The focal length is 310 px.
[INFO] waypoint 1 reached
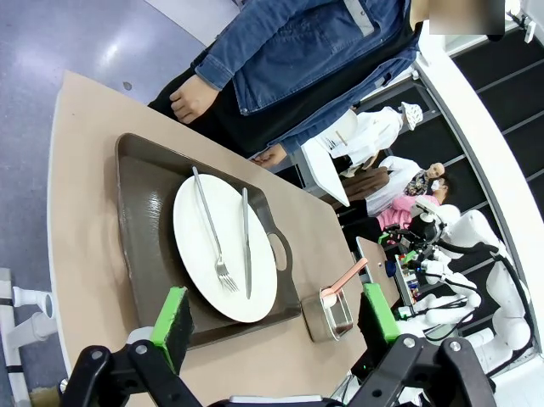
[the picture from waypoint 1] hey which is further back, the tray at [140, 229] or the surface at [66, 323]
tray at [140, 229]
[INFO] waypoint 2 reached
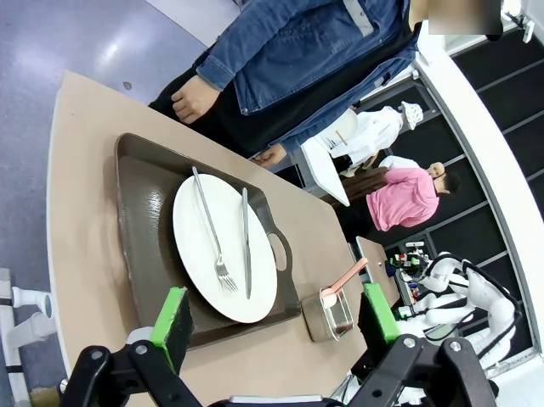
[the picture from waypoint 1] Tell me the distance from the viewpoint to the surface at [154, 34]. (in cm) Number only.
223.3
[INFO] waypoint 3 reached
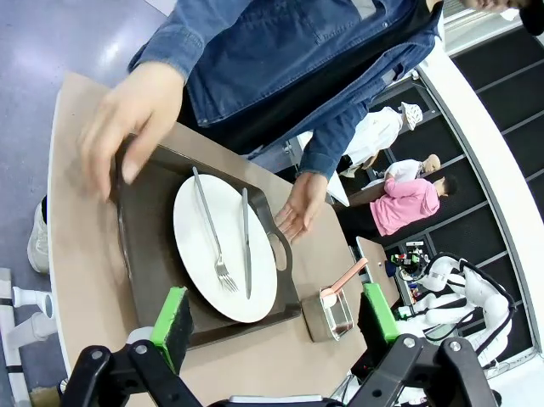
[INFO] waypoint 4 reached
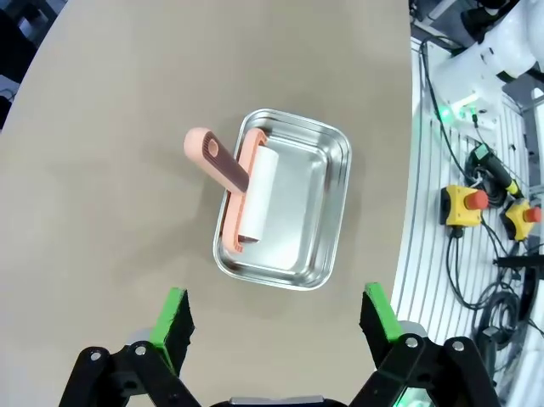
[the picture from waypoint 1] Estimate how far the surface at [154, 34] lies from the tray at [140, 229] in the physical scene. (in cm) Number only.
255.0
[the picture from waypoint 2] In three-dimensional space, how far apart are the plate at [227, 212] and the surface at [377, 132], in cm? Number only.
229.6
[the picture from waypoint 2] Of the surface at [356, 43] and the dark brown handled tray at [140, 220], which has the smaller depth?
dark brown handled tray at [140, 220]
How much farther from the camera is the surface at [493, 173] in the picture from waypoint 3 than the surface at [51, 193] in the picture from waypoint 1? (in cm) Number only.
310.4
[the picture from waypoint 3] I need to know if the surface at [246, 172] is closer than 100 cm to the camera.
Yes.
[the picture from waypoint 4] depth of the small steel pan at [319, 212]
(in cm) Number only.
37.2
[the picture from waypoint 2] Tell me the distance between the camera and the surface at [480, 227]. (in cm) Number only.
361.7
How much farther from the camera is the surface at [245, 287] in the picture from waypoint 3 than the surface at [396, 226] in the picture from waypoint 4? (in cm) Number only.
9.6
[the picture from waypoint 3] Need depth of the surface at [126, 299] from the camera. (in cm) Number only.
30.6
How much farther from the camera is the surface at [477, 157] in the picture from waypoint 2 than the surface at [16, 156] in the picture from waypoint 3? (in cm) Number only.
258.3
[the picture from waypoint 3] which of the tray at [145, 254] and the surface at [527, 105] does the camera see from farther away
surface at [527, 105]
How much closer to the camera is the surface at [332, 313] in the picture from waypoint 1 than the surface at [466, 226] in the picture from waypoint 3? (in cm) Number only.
297.2
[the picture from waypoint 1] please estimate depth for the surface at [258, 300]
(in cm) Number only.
50.1
